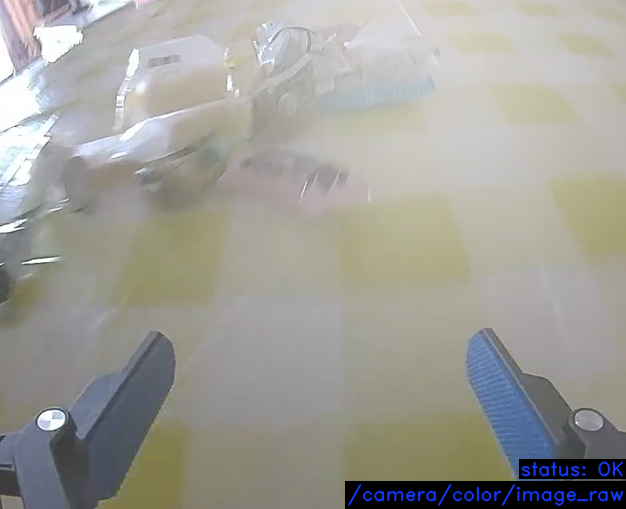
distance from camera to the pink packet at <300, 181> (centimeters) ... 19
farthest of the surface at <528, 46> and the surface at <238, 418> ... surface at <528, 46>
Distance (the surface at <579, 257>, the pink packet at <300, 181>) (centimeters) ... 14
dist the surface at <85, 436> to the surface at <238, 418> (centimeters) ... 8
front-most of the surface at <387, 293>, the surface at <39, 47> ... surface at <387, 293>
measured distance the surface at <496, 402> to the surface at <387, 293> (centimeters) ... 8
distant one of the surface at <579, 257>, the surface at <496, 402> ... surface at <579, 257>
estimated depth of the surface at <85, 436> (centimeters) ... 7
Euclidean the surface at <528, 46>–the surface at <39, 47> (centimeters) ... 527
